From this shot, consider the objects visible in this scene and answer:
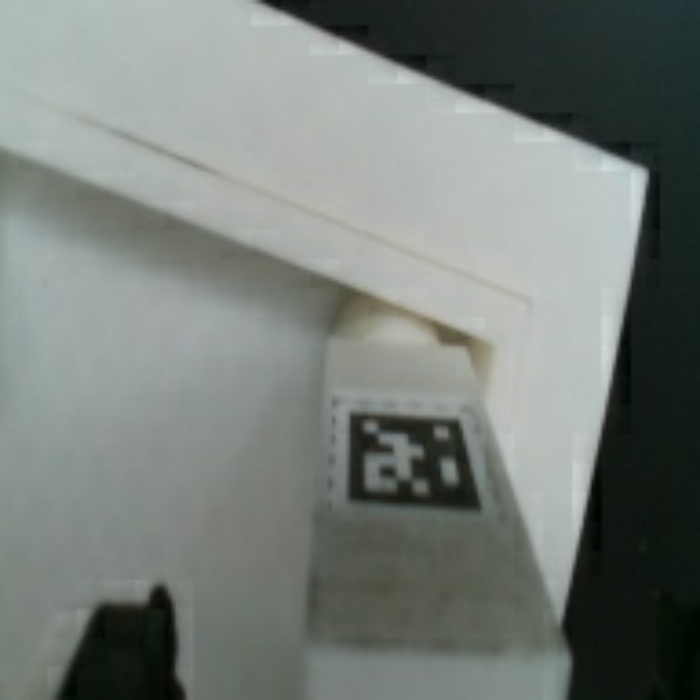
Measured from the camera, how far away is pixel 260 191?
122 millimetres

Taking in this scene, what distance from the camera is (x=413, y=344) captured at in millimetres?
127

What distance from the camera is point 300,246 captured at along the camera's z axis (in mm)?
124

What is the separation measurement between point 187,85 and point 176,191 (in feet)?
0.041

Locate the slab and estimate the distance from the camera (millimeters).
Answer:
(216, 340), 154 millimeters

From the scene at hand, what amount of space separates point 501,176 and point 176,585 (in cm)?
10.9

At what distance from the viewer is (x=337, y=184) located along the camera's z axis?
12.2 centimetres

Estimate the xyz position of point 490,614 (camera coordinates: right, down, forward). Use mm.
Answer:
(17, 18, 71)

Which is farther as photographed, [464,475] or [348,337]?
[348,337]

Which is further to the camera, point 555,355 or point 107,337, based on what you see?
point 107,337

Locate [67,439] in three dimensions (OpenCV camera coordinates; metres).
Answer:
(-0.075, 0.013, 0.158)

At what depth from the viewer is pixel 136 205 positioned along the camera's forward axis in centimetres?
14.8

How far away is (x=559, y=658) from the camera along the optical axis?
6.6cm

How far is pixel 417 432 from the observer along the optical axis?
0.330 feet

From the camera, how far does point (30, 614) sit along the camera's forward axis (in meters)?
0.166

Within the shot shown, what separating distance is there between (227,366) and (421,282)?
5.8 cm

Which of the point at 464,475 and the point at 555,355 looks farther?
the point at 555,355

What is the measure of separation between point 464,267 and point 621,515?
80mm
